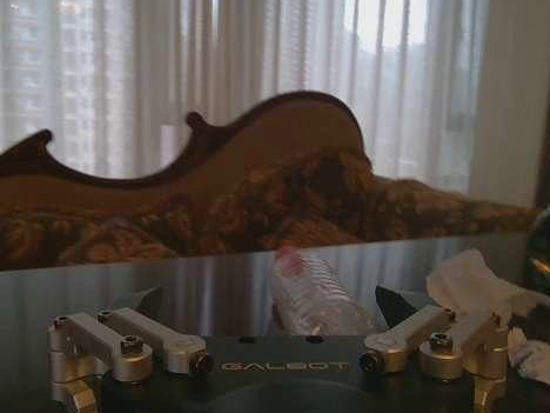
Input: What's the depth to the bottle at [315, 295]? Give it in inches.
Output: 14.3 inches
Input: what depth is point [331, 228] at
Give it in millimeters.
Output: 1661 millimeters
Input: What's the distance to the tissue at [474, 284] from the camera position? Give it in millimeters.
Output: 474 millimeters
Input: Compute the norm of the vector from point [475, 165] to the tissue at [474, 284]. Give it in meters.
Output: 2.291 meters
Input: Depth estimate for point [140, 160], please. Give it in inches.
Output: 90.6 inches
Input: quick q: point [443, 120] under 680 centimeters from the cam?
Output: yes
